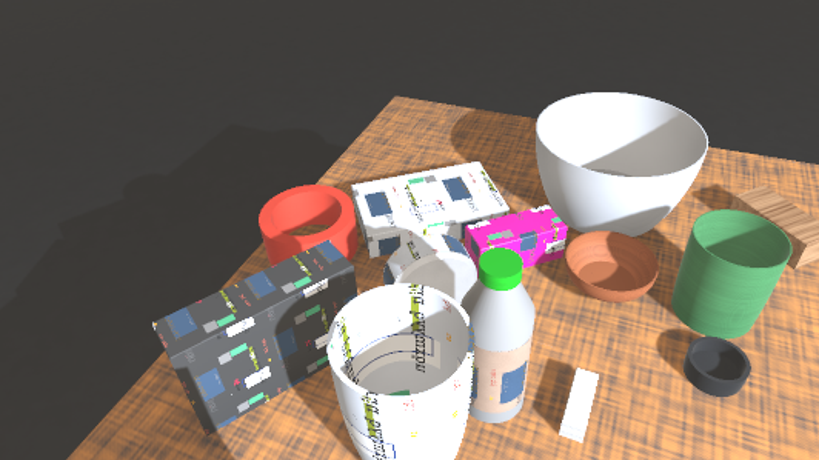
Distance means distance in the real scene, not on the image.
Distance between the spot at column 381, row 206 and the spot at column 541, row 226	178 mm
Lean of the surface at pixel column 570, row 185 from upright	8 deg
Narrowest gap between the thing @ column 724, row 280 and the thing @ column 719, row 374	16 mm
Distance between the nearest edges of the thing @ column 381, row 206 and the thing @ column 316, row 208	7 mm
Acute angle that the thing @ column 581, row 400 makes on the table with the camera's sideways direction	66 deg
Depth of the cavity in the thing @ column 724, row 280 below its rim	83 mm
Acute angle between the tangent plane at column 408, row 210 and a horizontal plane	0 deg
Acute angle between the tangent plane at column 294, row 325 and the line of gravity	0 deg
